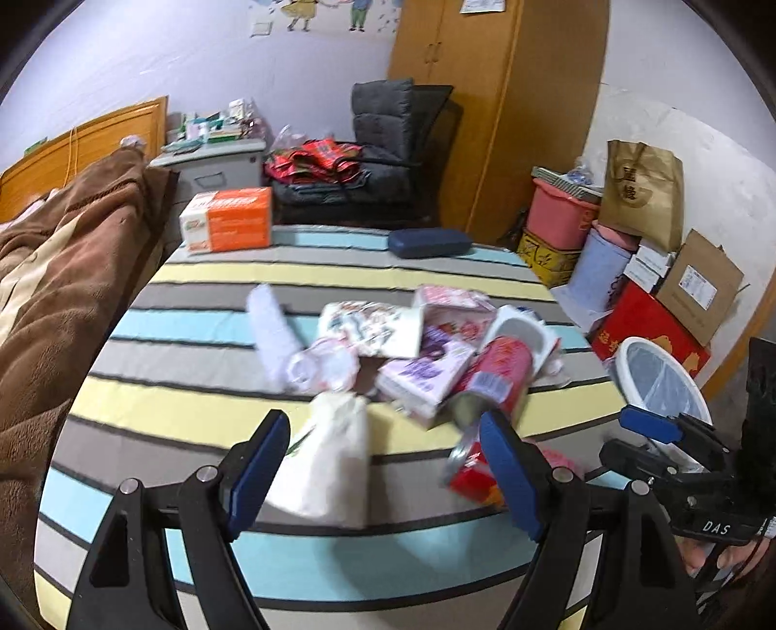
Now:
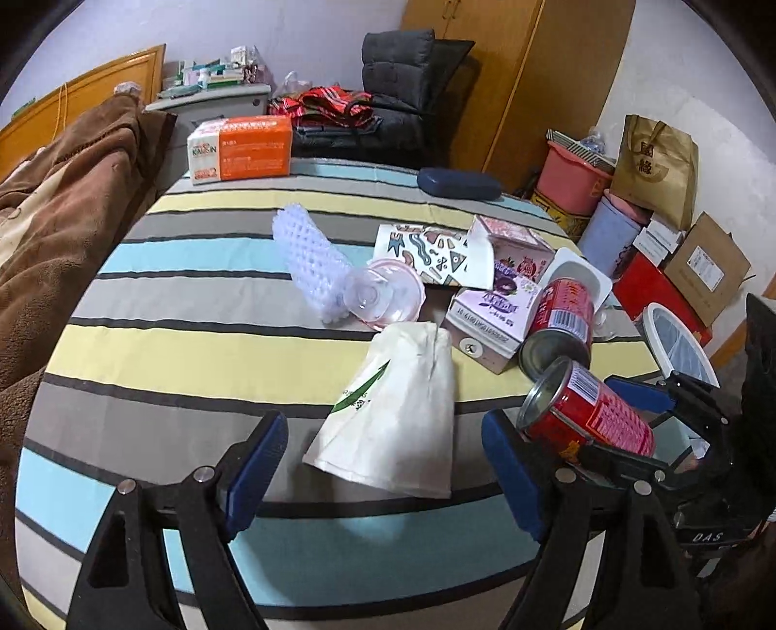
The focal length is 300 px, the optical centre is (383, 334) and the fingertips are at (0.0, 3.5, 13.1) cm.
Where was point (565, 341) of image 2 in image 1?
[484, 401]
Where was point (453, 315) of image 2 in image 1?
[381, 383]
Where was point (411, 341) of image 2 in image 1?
[330, 409]
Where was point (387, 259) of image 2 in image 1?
[327, 337]
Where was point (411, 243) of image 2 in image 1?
[348, 321]
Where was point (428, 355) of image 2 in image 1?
[341, 421]
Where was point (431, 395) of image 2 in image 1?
[342, 452]
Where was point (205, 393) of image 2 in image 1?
[192, 439]
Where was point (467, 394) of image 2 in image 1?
[394, 447]
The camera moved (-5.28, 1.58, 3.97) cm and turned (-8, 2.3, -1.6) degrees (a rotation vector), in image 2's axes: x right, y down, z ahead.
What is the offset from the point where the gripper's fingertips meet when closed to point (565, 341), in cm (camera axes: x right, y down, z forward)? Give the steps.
In image 1: (484, 401)
Lens distortion: too large to triangulate
Depth ≈ 15.8 cm
Right of the camera ≈ 11.0 cm
Down from the camera ≈ 0.4 cm
Offset = (right, down, depth) - fingertips = (11.0, 0.4, 15.8) - (0.0, 3.5, 13.1) = (11.0, -3.1, 2.7) cm
Is that point where the fingertips would close? no
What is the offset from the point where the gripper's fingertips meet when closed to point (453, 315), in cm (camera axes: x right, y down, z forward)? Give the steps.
In image 1: (381, 383)
Lens distortion: small
With the camera's turn undone = (381, 383) rotated by (8, -2.3, 1.6) degrees = (368, 340)
Shift in x = 368 - 453 = -85 px
Pixels from centre = 368 - 383 = -15 px
Depth = (focal length · move right - pixels from centre · move ahead) / shift = (300 · (-5.28) - (-15) · 3.97) / (-85) = (-1584 - (-59.55)) / (-85) = -1524.45 / (-85) = 17.9 cm
Right of the camera = (x - centre x) · depth / focal length = (453 - 383) · 17.9 / 300 = 4.2 cm
Down from the camera = (y - centre y) · depth / focal length = (315 - 334) · 17.9 / 300 = -1.1 cm
Offset = (right, down, depth) - fingertips = (4.2, -1.1, 17.9) - (0.0, 3.5, 13.1) = (4.2, -4.6, 4.8) cm
Is that point where the fingertips would close? no
